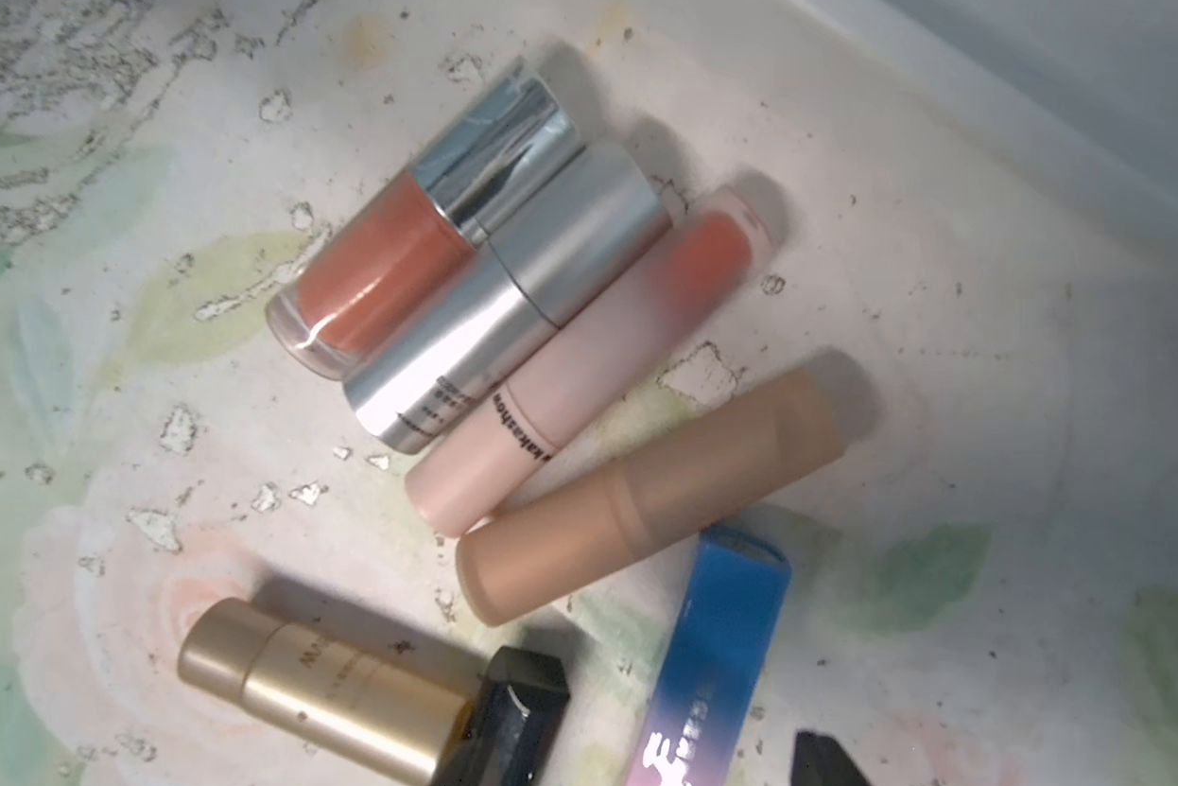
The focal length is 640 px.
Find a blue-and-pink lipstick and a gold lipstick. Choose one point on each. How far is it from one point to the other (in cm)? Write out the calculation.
Blue-and-pink lipstick: pixel (706, 698), depth ≈ 12.9 cm
Gold lipstick: pixel (322, 689), depth ≈ 14.1 cm
Gap across the image ≈ 8.4 cm
Depth gap = 14.1 - 12.9 = 1.2 cm
Straight-line distance = sqrt(gap across the image^2 + depth gap^2) = sqrt(8.4^2 + 1.2^2) = 8.5 cm
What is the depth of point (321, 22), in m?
0.154
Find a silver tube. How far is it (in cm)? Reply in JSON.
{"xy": [507, 297], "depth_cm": 12.9}
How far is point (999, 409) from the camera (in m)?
0.141
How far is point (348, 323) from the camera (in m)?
0.134
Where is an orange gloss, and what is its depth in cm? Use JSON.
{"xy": [421, 247], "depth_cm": 13.2}
